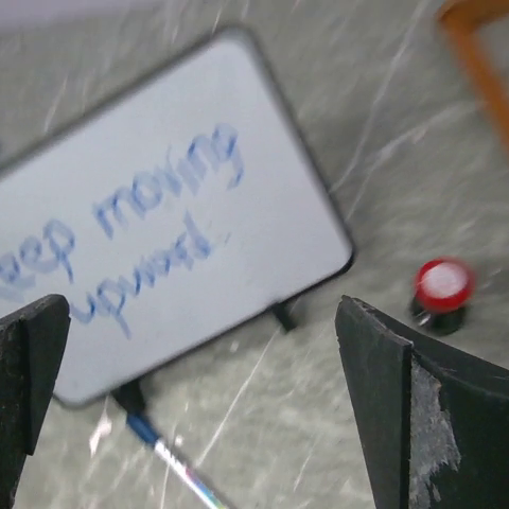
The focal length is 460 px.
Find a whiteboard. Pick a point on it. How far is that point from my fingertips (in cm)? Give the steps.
Where the fingertips would meet: pixel (202, 310), depth ≈ 14.9 cm
Whiteboard: pixel (160, 216), depth ≈ 34.8 cm
Forward = object depth − fingertip depth = 34.8 − 14.9 = 19.9 cm
Right of the fingertips ≈ -3.9 cm
Down from the fingertips ≈ -4.5 cm
Straight-line distance = √(forward² + right² + down²) = √(19.9² + (-3.9)² + (-4.5)²) = 20.8 cm
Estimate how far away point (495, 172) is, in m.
0.399
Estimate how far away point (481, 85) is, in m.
0.410
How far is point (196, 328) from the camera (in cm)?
39.3
